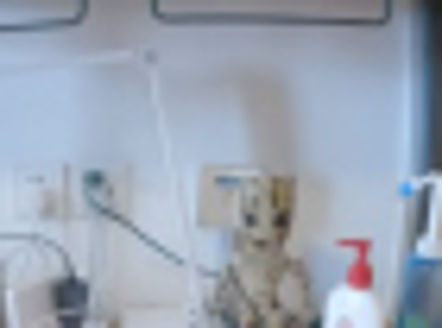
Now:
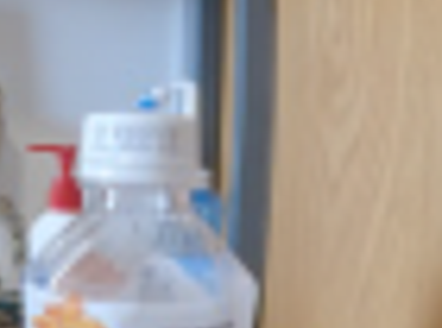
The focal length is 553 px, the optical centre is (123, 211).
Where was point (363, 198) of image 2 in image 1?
out of view
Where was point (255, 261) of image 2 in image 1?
out of view
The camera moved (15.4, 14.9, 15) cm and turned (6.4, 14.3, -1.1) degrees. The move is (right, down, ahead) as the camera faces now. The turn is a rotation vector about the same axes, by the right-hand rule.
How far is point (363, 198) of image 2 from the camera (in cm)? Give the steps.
In image 1: out of view, so can't triangulate
Depth by eye ≈ 31.2 cm
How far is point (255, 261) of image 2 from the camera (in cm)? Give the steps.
In image 1: out of view, so can't triangulate
Depth by eye ≈ 47.7 cm
